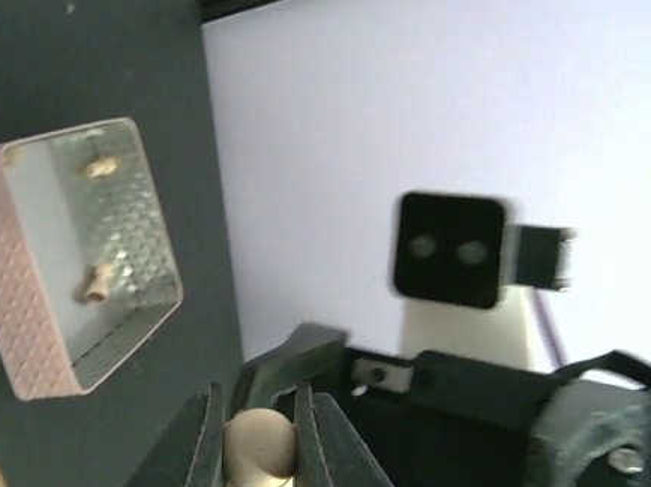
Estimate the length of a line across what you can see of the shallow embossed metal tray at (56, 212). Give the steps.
Actual size ~ 18.9 cm
Opposite edges: (33, 137), (102, 379)
Size in pixels = sqrt((102 - 33)**2 + (379 - 137)**2) = 252 px
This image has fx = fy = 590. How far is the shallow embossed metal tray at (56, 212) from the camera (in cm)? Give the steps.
Depth = focal length * actual size / size in pixels = 590 * 18.9 / 252 = 44.2 cm
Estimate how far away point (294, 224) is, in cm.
82.7
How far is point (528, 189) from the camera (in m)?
0.74
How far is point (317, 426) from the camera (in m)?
0.08
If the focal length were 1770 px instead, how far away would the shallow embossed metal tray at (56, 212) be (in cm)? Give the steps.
Depth = focal length * actual size / size in pixels = 1770 * 18.9 / 252 = 132.8 cm
